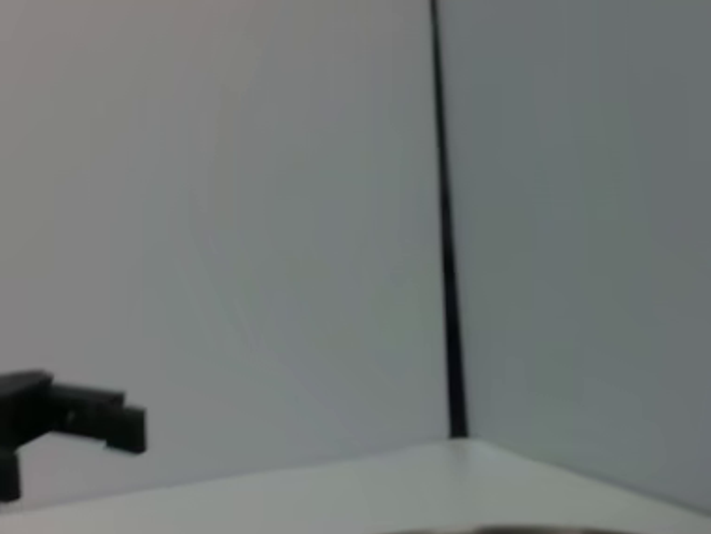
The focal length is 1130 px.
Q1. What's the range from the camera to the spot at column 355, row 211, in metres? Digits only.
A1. 1.00

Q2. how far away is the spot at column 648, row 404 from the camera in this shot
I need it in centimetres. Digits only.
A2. 82

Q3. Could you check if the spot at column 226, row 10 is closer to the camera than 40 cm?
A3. No

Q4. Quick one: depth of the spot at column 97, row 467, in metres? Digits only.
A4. 0.92

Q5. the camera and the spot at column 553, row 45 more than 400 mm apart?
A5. Yes

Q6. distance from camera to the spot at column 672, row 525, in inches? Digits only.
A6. 30

